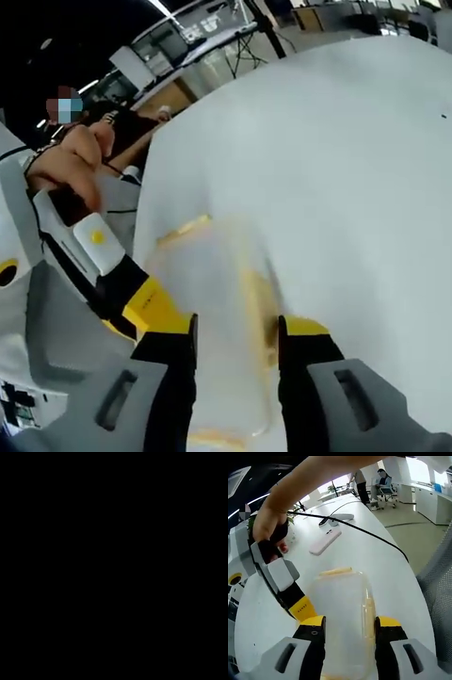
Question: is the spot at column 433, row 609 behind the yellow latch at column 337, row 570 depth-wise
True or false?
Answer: False

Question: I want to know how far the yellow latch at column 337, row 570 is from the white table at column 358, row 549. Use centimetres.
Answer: 9.5

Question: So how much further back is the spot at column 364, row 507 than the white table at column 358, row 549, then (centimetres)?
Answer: 26.2

